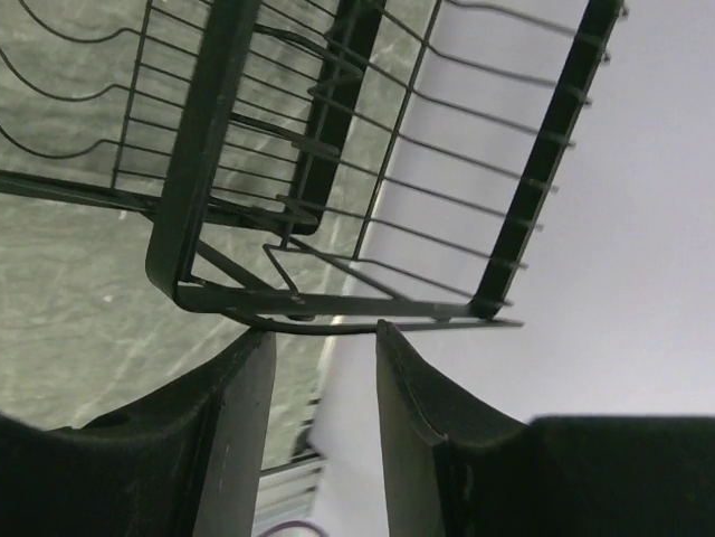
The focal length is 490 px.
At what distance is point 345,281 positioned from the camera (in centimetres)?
55.8

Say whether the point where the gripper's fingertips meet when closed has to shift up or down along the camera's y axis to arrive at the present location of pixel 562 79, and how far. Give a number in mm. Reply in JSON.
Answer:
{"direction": "up", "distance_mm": 121}

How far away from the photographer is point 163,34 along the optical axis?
0.33 meters

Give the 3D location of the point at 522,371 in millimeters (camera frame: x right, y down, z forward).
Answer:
(158, 99, 470)

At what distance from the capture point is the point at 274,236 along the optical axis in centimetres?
46.2

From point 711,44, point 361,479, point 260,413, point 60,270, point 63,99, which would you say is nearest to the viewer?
point 260,413

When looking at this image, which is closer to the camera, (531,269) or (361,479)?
(531,269)

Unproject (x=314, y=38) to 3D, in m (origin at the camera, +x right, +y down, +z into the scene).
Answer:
(-0.038, -0.199, 0.417)

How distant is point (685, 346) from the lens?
1.268 ft

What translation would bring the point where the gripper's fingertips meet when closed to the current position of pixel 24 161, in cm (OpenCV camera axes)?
(-20.3, -8.6, 15.1)

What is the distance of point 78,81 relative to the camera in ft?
1.00

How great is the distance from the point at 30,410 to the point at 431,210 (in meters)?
0.42

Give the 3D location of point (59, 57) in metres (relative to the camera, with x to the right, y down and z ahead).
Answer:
(-0.187, -0.132, 0.295)

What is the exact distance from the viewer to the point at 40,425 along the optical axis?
1.197 feet

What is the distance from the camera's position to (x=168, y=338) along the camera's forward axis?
1.371ft

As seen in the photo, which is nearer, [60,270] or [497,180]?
[60,270]

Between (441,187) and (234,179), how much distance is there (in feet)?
0.79

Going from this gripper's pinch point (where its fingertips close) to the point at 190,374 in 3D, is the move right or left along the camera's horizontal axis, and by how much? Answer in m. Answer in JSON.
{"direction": "left", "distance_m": 0.023}

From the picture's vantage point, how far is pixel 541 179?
27.0 cm

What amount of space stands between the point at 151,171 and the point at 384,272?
1.001 ft

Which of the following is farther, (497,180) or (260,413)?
(497,180)

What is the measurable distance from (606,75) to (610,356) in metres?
0.25

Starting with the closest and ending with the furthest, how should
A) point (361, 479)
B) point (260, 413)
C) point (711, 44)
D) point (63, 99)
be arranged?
point (260, 413) < point (63, 99) < point (711, 44) < point (361, 479)

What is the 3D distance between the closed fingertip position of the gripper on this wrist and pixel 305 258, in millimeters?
355

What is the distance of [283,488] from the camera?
60.6cm

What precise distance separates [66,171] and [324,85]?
220mm

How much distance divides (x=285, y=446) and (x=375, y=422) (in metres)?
0.11
